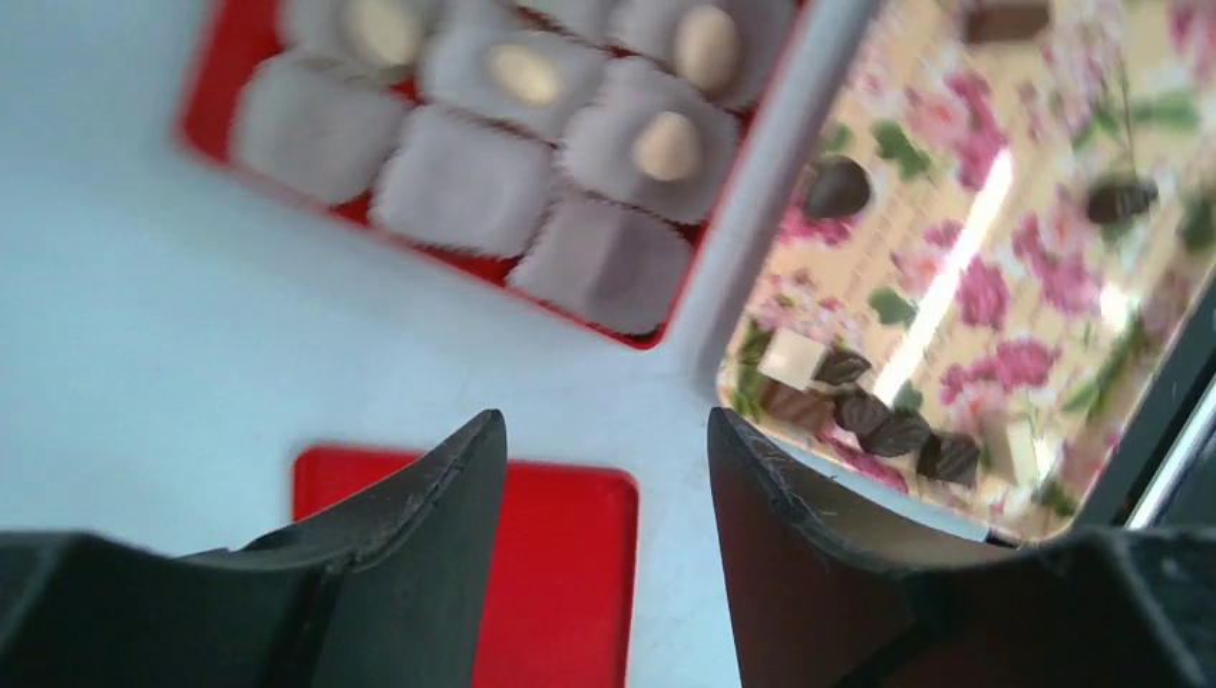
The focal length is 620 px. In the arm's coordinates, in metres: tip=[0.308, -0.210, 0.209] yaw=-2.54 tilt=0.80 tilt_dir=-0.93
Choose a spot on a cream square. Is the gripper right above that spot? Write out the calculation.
Cream square: pixel (792, 359)
Spot straight below the gripper: (622, 348)
Gap right in the picture ≈ 0.091 m
Gap up in the picture ≈ -0.004 m
Picture right, in the arm's axes = (cos(yaw), sin(yaw)) = (cos(-2.54), sin(-2.54)) = (-0.824, -0.566)
Picture up, in the arm's axes = (-sin(yaw), cos(yaw)) = (0.566, -0.824)
Move = gap right * picture right + gap up * picture up = 0.091 * (-0.824, -0.566) + (-0.004) * (0.566, -0.824) = (-0.077, -0.048) m
Target = tip + move = (0.308, -0.210) + (-0.077, -0.048) = (0.231, -0.258) m
Distance to move = sqrt((-0.077)^2 + (-0.048)^2) = 0.091 m
Lined up (within 0.02 m)? 0.091 >= 0.02, so no
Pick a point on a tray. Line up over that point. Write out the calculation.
Tray: pixel (1011, 307)
Spot straight below the gripper: (622, 348)
Gap right in the picture ≈ 0.213 m
Gap up in the picture ≈ 0.024 m
Picture right, in the arm's axes = (cos(yaw), sin(yaw)) = (cos(-2.54), sin(-2.54)) = (-0.824, -0.566)
Picture up, in the arm's axes = (-sin(yaw), cos(yaw)) = (0.566, -0.824)
Move = gap right * picture right + gap up * picture up = 0.213 * (-0.824, -0.566) + 0.024 * (0.566, -0.824) = (-0.162, -0.140) m
Target = tip + move = (0.308, -0.210) + (-0.162, -0.140) = (0.146, -0.350) m
Distance to move = sqrt((-0.162)^2 + (-0.140)^2) = 0.214 m
Already lined up (within 0.02 m)? 0.214 >= 0.02, so no
